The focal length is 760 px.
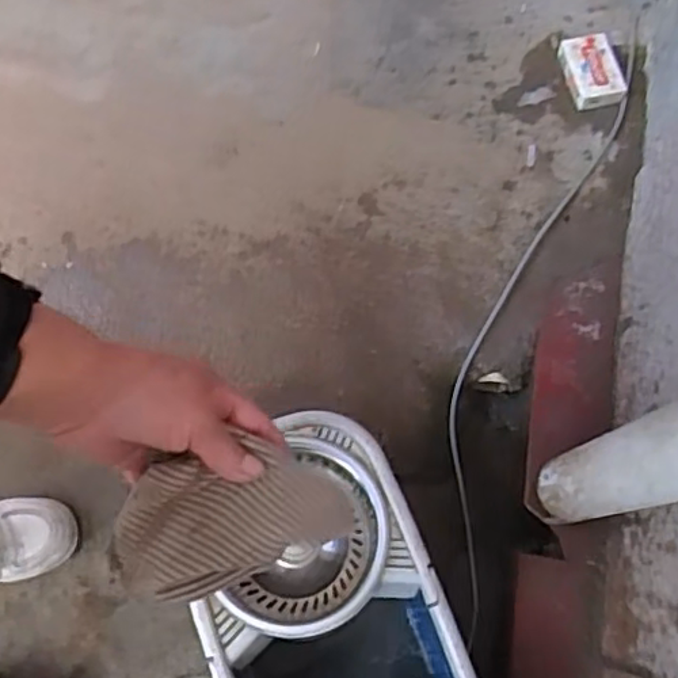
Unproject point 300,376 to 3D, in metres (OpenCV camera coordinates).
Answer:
(-0.054, 0.053, 1.069)

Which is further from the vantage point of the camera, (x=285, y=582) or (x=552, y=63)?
(x=552, y=63)

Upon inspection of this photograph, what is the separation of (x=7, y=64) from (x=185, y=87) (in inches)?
10.90

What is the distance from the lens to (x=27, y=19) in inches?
45.10

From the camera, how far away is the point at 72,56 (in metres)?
1.130

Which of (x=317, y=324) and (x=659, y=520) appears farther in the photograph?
(x=317, y=324)

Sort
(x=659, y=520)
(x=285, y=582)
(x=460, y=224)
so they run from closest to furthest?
(x=659, y=520)
(x=285, y=582)
(x=460, y=224)

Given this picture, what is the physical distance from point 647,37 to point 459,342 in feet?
1.747

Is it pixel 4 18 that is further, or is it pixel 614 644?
pixel 4 18

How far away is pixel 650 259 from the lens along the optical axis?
93.2cm

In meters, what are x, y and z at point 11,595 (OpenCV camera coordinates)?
(-0.433, 0.341, 1.016)

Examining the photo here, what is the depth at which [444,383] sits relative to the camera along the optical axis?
106.4cm

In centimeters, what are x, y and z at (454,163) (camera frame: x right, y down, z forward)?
(16.3, -24.6, 106.6)

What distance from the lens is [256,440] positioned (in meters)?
0.433

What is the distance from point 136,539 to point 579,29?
1.034 m

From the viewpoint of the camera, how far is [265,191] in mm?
1071

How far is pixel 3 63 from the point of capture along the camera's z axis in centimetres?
112.9

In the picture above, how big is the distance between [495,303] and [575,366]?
13.8 centimetres

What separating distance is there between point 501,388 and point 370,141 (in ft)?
1.309

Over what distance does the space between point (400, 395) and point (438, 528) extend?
0.210 m

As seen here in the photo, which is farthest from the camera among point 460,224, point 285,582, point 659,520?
point 460,224

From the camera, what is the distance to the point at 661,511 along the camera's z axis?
773mm

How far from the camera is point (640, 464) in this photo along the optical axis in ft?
1.972
